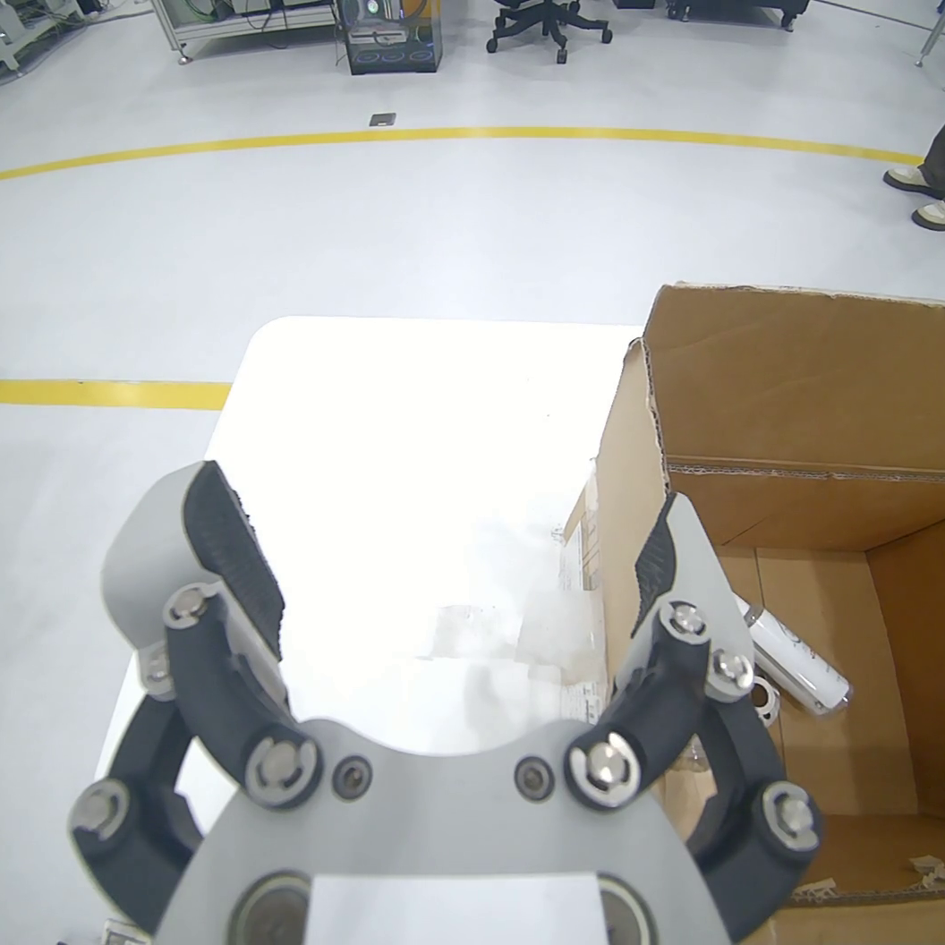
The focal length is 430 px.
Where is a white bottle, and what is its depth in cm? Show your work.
Pixel: (796, 659)
Edge pixels: (768, 677), (800, 640)
Span in the image = √((800 - 768)² + (677 - 640)²) = 49 px
True span ≈ 4.0 cm
Distance = focal length × true span / span in the image = 430 × 4.0 / 49 = 35.1 cm
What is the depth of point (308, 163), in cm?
182.2
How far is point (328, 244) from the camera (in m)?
1.586
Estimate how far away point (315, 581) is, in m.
0.422
